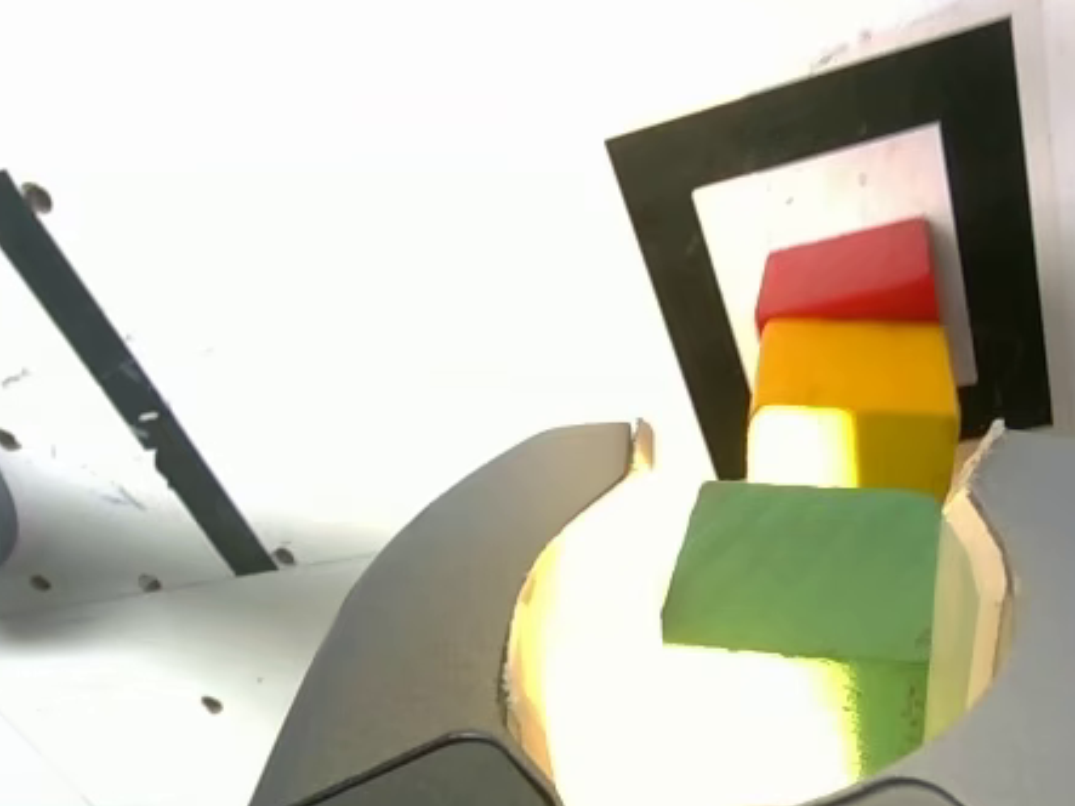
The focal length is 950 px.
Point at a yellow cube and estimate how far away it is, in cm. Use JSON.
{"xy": [852, 394], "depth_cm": 18.3}
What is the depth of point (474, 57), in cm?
22.9
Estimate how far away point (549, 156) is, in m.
0.241
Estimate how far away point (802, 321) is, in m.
0.212
